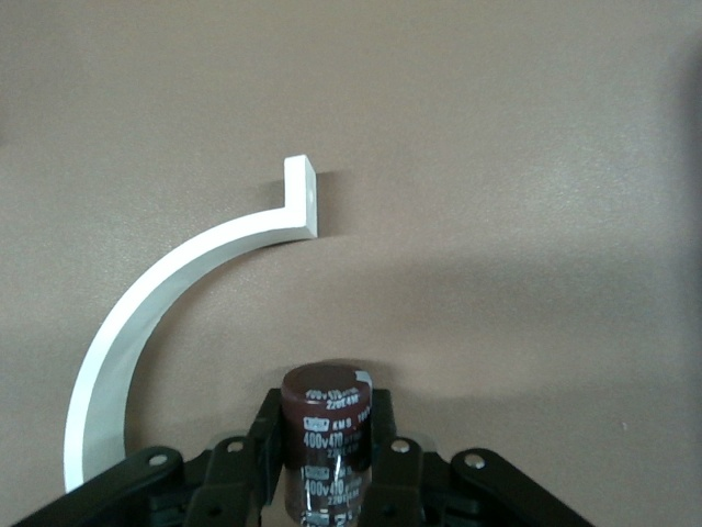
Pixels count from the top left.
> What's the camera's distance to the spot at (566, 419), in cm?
It's roughly 16.2 centimetres from the lens.
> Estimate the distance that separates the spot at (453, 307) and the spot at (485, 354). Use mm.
Straight line: 21 millimetres.
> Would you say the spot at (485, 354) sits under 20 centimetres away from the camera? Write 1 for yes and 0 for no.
1
